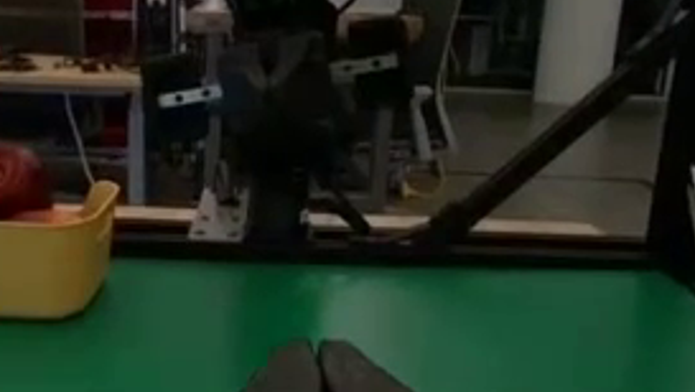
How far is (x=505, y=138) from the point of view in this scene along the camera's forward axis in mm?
4907

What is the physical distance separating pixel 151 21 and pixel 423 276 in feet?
9.797

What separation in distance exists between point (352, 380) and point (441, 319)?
0.572 m

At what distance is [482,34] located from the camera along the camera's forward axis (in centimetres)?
532.3

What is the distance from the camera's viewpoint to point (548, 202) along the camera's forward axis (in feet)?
13.644

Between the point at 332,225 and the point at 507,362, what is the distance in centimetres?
28.5

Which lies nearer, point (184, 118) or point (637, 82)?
point (184, 118)

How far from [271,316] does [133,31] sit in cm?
307.6

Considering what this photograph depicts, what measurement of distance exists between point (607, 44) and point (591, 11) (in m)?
0.231

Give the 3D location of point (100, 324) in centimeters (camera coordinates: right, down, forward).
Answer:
(-18.4, 9.6, 59.4)

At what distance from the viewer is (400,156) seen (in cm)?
365.4

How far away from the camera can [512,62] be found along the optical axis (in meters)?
5.399

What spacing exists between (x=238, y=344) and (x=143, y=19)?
3.118 m

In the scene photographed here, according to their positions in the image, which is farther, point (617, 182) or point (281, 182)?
point (617, 182)

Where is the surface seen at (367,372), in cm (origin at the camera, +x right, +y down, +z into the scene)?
(0.2, 2.0, 9.5)

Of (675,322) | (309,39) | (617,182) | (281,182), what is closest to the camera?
(309,39)

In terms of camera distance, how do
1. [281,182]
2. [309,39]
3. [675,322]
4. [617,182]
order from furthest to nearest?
[617,182]
[281,182]
[675,322]
[309,39]

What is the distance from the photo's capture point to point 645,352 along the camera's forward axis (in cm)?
61.6

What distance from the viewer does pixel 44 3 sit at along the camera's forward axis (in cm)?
333.6

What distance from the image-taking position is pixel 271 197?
0.755 metres

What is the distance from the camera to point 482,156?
459.3cm

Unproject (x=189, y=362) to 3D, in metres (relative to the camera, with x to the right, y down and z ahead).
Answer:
(-0.107, 0.113, 0.545)

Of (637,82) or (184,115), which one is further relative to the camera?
(637,82)
